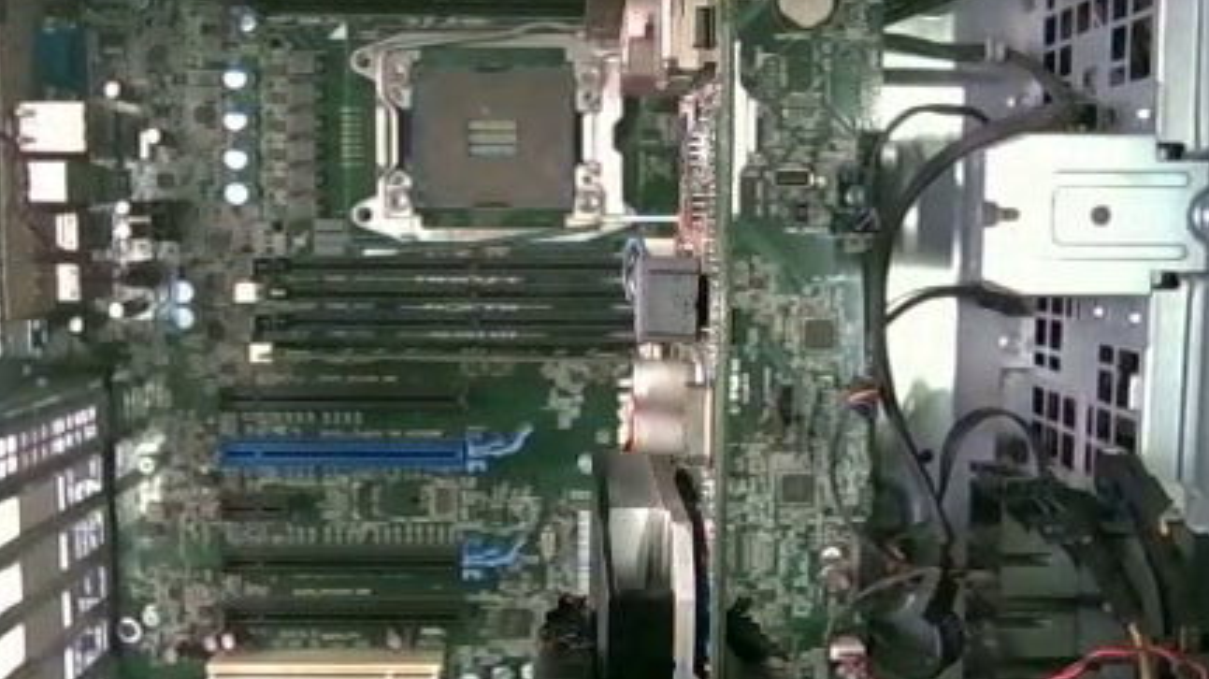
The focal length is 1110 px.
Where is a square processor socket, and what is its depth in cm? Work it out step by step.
Pixel: (495, 127)
Edge pixels: (407, 136), (576, 139)
Size in the image = sqrt((576 - 407)**2 + (139 - 136)**2) = 169 px
Actual size ~ 6.1 cm
Distance from the camera = focal length * actual size / size in the image = 1110 * 6.1 / 169 = 40.1 cm
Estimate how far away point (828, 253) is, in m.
0.413
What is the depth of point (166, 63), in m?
0.402
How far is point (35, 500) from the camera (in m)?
0.354
